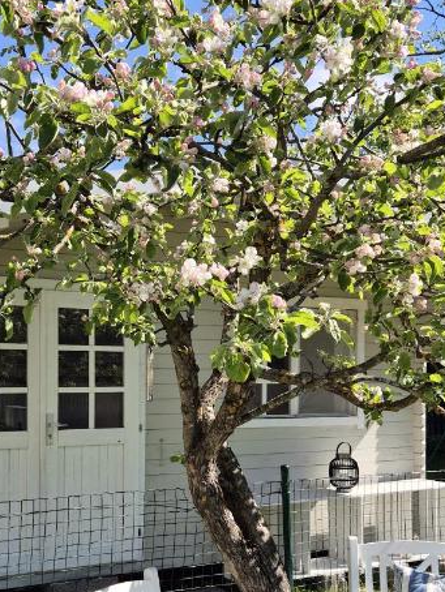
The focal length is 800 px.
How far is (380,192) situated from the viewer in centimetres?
340

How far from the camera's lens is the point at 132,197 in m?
3.02

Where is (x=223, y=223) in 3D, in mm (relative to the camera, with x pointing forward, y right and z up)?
(5057, 5, 441)

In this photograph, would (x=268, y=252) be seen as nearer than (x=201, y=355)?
Yes

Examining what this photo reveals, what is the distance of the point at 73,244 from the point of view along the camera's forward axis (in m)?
3.33

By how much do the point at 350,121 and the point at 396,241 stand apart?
2.08 feet

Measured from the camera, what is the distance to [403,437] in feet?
28.4

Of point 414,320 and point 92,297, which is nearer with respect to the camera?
point 414,320

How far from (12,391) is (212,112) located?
394 cm

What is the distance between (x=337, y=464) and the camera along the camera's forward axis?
7.36 meters

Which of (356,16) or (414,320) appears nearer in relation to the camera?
(356,16)

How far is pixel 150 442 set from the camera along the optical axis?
279 inches

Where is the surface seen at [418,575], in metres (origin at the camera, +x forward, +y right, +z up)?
(4.47, 1.12, -1.59)

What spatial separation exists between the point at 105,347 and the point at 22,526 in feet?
5.41

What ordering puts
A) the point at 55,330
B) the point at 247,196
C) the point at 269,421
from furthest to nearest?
the point at 269,421 > the point at 55,330 > the point at 247,196

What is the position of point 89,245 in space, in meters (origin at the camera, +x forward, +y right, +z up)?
(3.65, -0.60, 0.22)

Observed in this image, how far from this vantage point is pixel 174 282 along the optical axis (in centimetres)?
302

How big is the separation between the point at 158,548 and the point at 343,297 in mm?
3136

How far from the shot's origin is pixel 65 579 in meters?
6.09

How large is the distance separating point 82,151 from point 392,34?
123 cm

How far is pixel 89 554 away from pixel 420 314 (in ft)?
12.6

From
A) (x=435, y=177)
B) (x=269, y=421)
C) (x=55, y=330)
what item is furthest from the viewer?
(x=269, y=421)

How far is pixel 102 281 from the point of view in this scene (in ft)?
13.4
